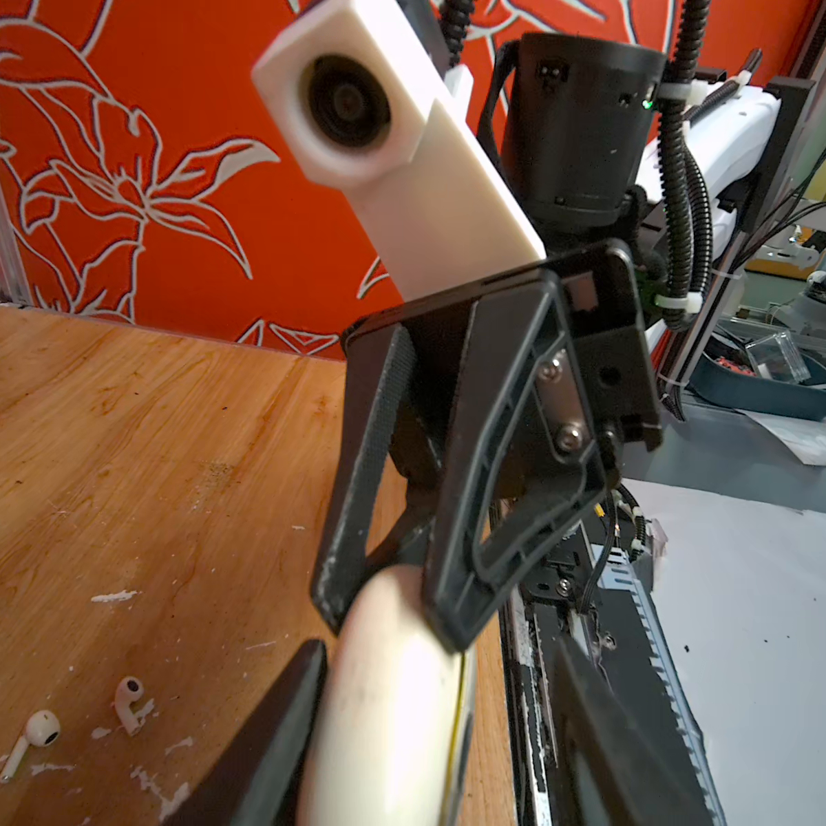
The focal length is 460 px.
1. From the wrist camera view, how far is the charging case at (385, 700) from the fingertips?
Options: 3.5 cm | 1.8 cm
1.8 cm
